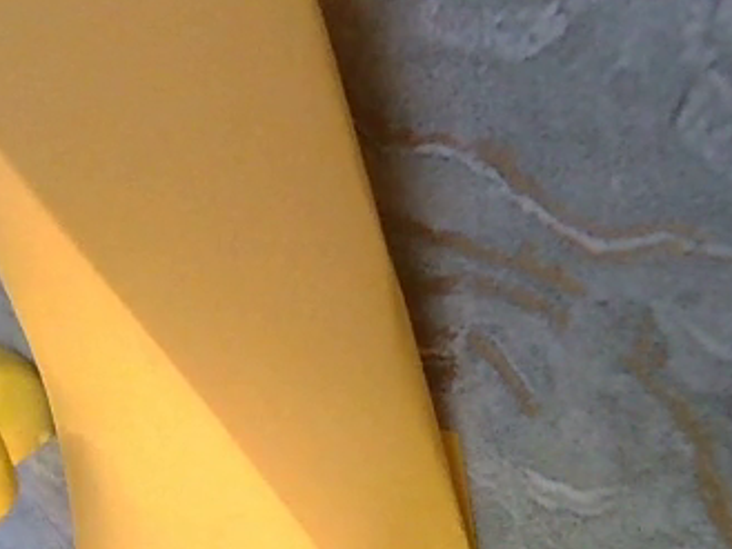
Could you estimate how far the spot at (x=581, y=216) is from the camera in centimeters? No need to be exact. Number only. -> 6
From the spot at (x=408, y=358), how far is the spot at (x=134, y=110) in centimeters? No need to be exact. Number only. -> 4
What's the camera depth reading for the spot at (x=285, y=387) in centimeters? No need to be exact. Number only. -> 9
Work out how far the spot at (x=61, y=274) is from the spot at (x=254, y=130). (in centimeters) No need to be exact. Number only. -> 6
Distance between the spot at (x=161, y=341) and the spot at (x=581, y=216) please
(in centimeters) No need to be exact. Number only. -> 6
